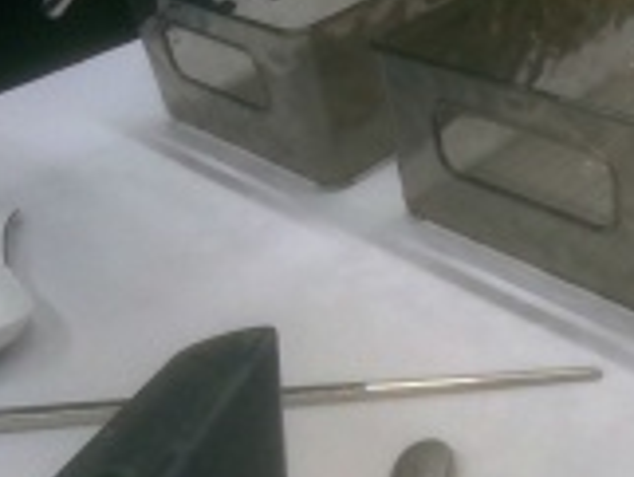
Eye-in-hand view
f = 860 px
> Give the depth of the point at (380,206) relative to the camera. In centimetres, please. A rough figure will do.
Estimated at 38 cm.
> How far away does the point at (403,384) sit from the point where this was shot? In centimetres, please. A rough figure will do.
That's 28 cm.
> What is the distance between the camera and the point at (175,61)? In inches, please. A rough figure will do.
18 in or so.
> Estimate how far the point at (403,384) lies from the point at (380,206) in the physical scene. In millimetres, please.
approx 118 mm
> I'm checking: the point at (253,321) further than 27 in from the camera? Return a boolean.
False
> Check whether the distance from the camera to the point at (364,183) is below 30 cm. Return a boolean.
False
